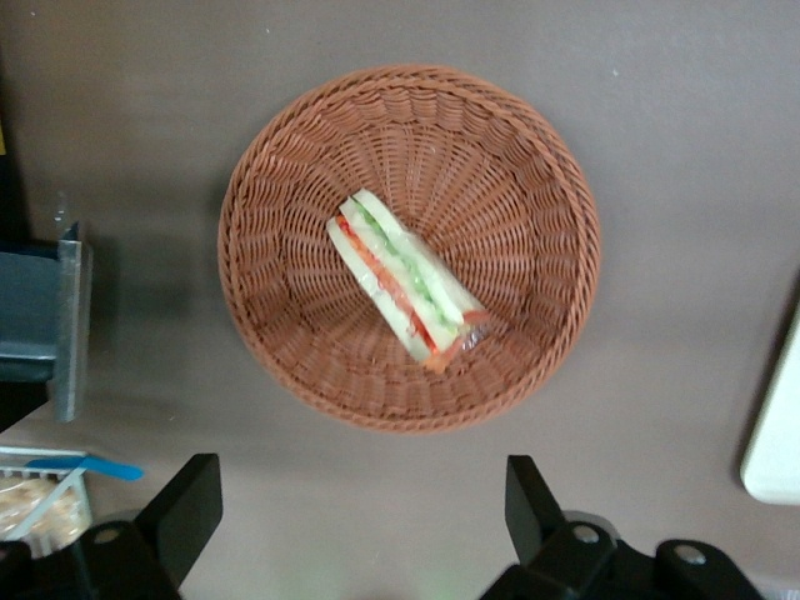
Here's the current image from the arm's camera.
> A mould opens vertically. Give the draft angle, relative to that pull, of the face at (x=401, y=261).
41°
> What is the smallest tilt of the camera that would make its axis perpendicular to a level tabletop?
21°
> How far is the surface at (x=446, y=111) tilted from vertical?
30°
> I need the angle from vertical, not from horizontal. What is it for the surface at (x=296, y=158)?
27°
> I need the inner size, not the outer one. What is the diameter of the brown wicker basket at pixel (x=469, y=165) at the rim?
275 mm
